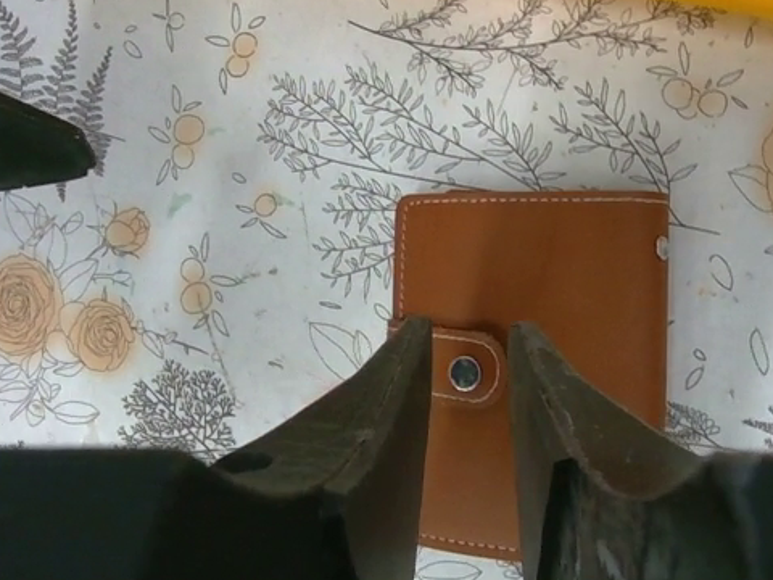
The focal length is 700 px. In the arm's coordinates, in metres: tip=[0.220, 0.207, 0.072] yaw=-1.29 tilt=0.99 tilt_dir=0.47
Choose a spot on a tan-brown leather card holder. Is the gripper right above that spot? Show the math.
Tan-brown leather card holder: pixel (548, 258)
Where the gripper would land: (530, 329)
Gap right in the picture ≈ 0.009 m
Gap up in the picture ≈ 0.019 m
Picture right, in the arm's axes = (cos(yaw), sin(yaw)) = (cos(-1.29), sin(-1.29)) = (0.277, -0.961)
Picture up, in the arm's axes = (-sin(yaw), cos(yaw)) = (0.961, 0.277)
Move = gap right × picture right + gap up × picture up = 0.009 × (0.277, -0.961) + 0.019 × (0.961, 0.277) = (0.021, -0.003) m
New position = tip + move = (0.220, 0.207) + (0.021, -0.003) = (0.241, 0.204) m
Distance to move = √(0.021² + (-0.003)²) = 0.021 m
Lined up (within 0.02 m)? 0.021 ≥ 0.02, so no
